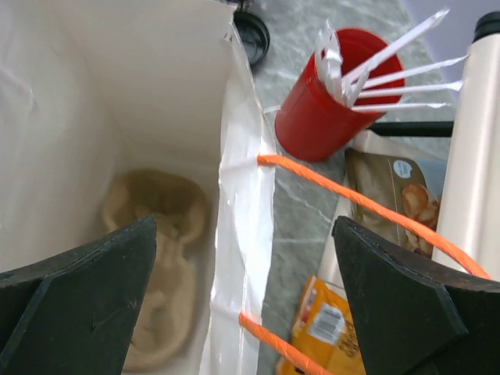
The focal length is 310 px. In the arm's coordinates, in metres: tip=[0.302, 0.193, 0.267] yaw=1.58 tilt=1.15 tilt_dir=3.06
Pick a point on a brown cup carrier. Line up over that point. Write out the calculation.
Brown cup carrier: at (141, 193)
Spot straight below the gripper: (243, 224)
Gap right in the image ~ -0.082 m
Gap up in the image ~ 0.059 m
Image right, in the arm's axes = (cos(yaw), sin(yaw)) = (cos(1.58), sin(1.58)) = (-0.009, 1.000)
Image up, in the arm's axes = (-sin(yaw), cos(yaw)) = (-1.000, -0.009)
Move = gap right * image right + gap up * image up = -0.082 * (-0.009, 1.000) + 0.059 * (-1.000, -0.009) = (-0.058, -0.083) m
New position = tip + move = (0.302, 0.193) + (-0.058, -0.083) = (0.244, 0.110) m
Distance to move = sqrt((-0.058)**2 + (-0.083)**2) = 0.101 m
Lined up already (within 0.02 m)? 0.101 >= 0.02, so no
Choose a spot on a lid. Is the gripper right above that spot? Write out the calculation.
Lid: at (252, 30)
Spot straight below the gripper: (243, 224)
Gap right in the image ~ 0.046 m
Gap up in the image ~ 0.336 m
Image right, in the arm's axes = (cos(yaw), sin(yaw)) = (cos(1.58), sin(1.58)) = (-0.009, 1.000)
Image up, in the arm's axes = (-sin(yaw), cos(yaw)) = (-1.000, -0.009)
Move = gap right * image right + gap up * image up = 0.046 * (-0.009, 1.000) + 0.336 * (-1.000, -0.009) = (-0.336, 0.043) m
New position = tip + move = (0.302, 0.193) + (-0.336, 0.043) = (-0.034, 0.236) m
Distance to move = sqrt((-0.336)**2 + 0.043**2) = 0.339 m
Lined up (within 0.02 m)? 0.339 >= 0.02, so no
